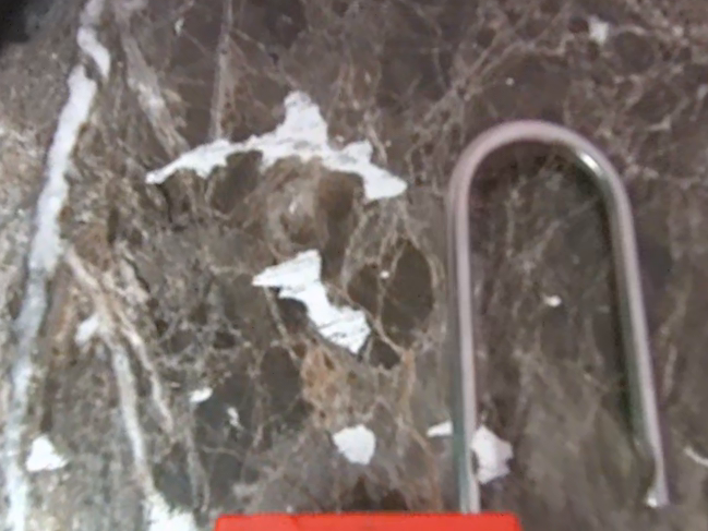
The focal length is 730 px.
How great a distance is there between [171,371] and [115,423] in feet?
0.040

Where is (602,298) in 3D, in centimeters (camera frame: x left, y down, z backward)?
(-3.9, 0.5, -11.4)

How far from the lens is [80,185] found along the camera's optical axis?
0.442ft

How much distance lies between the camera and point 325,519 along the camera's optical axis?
89 millimetres

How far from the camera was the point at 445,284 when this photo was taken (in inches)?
4.67

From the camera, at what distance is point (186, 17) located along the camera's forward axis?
144 mm

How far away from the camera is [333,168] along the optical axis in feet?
0.422

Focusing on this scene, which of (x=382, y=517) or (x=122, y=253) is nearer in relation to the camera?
(x=382, y=517)

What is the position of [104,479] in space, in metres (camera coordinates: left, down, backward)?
(0.040, 0.033, -0.116)

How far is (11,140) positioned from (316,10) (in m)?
0.061

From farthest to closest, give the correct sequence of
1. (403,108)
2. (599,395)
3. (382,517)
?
1. (403,108)
2. (599,395)
3. (382,517)

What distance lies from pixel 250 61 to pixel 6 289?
0.058 metres

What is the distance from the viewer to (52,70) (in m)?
0.144

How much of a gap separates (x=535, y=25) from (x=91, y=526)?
0.356 feet

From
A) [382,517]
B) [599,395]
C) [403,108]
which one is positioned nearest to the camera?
[382,517]

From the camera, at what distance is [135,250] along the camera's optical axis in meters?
0.129

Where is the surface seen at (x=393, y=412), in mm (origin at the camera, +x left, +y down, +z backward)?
(-6, 22, -113)

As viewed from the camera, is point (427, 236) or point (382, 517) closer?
point (382, 517)

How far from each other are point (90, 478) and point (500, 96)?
0.091 m

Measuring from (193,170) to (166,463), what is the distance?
48mm

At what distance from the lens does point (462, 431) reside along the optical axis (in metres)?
0.110

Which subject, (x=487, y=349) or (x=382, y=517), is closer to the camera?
(x=382, y=517)

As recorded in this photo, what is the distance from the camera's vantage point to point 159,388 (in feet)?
0.392
